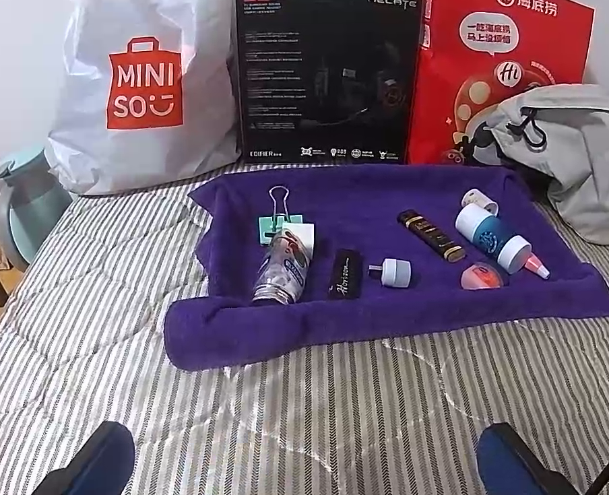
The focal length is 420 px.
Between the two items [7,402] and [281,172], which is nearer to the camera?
[7,402]

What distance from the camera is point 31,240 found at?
1.586 feet

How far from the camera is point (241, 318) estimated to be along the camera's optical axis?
0.895 ft

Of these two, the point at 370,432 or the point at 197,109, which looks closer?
the point at 370,432

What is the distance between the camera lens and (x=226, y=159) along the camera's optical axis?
517 millimetres

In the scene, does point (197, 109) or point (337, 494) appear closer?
point (337, 494)

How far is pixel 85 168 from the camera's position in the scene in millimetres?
449

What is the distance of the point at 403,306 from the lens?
28.6 centimetres

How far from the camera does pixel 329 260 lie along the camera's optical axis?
37.1cm

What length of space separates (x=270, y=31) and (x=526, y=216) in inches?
13.73

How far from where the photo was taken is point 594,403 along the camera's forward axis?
0.247 meters

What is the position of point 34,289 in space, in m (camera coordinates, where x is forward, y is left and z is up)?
(0.354, 0.273, -0.033)

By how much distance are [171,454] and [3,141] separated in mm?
639

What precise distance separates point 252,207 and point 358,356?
203 mm

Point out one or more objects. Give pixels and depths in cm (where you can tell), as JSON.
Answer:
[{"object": "purple towel", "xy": [313, 332], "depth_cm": 28.9}, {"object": "black box", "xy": [327, 76], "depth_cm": 46.1}, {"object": "binder clip", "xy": [277, 211]}, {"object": "clear bottle", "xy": [281, 271]}, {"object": "pink tube", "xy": [532, 265], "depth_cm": 35.8}, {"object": "black stick", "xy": [348, 275], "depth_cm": 33.9}]

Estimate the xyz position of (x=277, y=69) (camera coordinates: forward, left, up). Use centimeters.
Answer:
(45.6, 3.2, 21.2)

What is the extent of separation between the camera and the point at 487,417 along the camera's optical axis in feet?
0.807

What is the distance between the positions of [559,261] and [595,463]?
200mm
